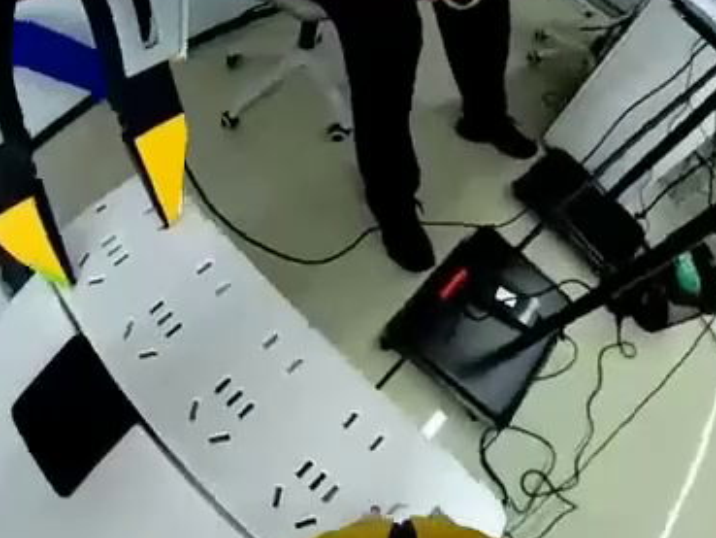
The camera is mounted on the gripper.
distant one of the point at column 672, row 267, the point at column 307, row 88: The point at column 307, row 88
further back: the point at column 400, row 449 or the point at column 645, row 202: The point at column 645, row 202
proximity winner the point at column 214, row 96 vs the point at column 385, row 492: The point at column 385, row 492
direct distance the point at column 400, row 449–the point at column 672, row 267: 1.173 m
the point at column 268, row 480 depth: 0.125 m
